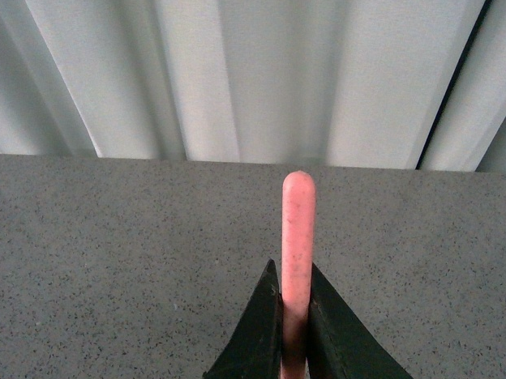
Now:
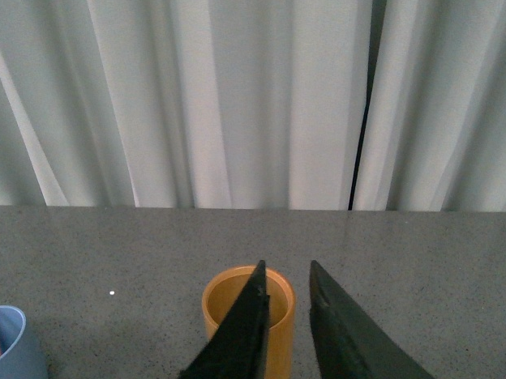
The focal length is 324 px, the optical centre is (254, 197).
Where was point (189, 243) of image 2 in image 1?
[172, 225]
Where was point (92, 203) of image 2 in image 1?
[37, 149]
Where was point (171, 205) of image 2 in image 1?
[150, 155]
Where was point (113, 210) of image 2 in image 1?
[65, 161]
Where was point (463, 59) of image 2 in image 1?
out of view
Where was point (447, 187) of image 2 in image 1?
out of view
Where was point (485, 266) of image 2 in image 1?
out of view
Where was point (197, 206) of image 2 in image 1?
[189, 156]
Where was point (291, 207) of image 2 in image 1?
[332, 163]
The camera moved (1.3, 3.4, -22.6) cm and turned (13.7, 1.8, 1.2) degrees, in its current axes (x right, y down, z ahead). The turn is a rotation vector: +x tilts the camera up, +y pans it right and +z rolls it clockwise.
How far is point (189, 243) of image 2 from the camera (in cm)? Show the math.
Same point in image 1: (172, 225)
Lens distortion: small
With the camera's turn undone = (172, 225) rotated by (-13.7, -1.8, -1.2) degrees = (158, 309)
Parallax in y = 309 - 243 = 66 px
Pixels from centre = 309 - 197 = 112 px
Depth = (focal length * move down - pixels from centre * move ahead) / parallax = (324 * 3.4 - 112 * (-22.6)) / 66 = (1101.6 - (-2531.2)) / 66 = 3632.8 / 66 = 55.0 cm
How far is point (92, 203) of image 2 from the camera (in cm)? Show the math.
Same point in image 1: (37, 149)
Lens distortion: small
With the camera's turn undone = (37, 149) rotated by (-13.7, -1.8, -1.2) degrees = (23, 231)
Parallax in x = 23 - 92 = -69 px
Pixels from centre = 23 - 254 = -231 px
Depth = (focal length * move right - pixels from centre * move ahead) / parallax = (324 * 1.3 - (-231) * (-22.6)) / (-69) = (421.2 - 5220.6) / (-69) = -4799.4 / (-69) = 69.6 cm
